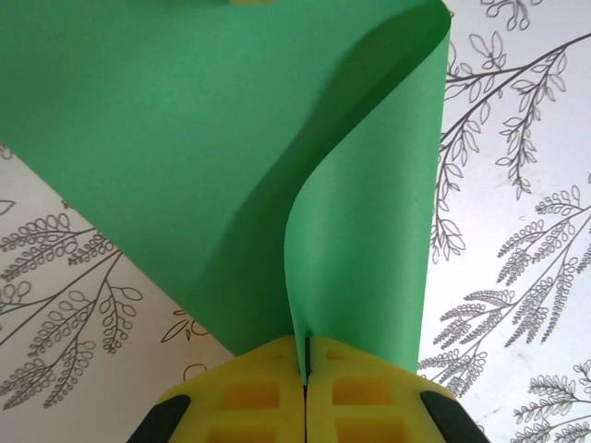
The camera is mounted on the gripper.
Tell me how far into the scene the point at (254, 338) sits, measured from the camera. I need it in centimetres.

Roughly 9.1 centimetres

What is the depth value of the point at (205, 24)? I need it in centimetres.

Roughly 7.9 centimetres

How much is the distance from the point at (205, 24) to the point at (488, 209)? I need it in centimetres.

Roughly 8.9 centimetres

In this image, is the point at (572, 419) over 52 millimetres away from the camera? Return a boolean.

True

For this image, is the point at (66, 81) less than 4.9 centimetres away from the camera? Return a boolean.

False

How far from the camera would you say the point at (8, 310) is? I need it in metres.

Roughly 0.078 metres

